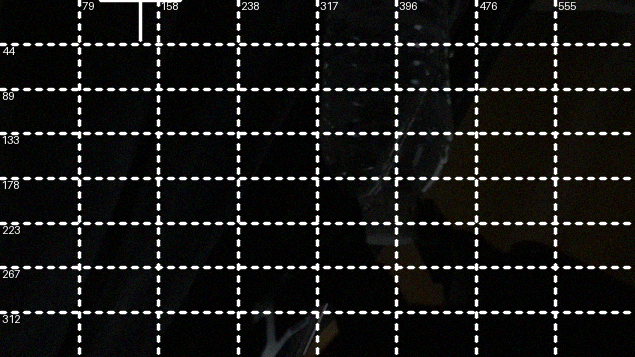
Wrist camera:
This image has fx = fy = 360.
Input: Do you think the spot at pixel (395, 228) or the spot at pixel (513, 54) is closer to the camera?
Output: The spot at pixel (395, 228), I think.
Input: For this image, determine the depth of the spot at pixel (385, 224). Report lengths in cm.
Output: Roughly 15.2 centimetres from the viewpoint.
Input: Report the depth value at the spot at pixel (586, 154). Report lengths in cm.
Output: About 80.9 centimetres from the camera.
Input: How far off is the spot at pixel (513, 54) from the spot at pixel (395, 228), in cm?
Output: About 89.5 centimetres apart.
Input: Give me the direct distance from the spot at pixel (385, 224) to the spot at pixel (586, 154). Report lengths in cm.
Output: Best guess: 87.0 centimetres.
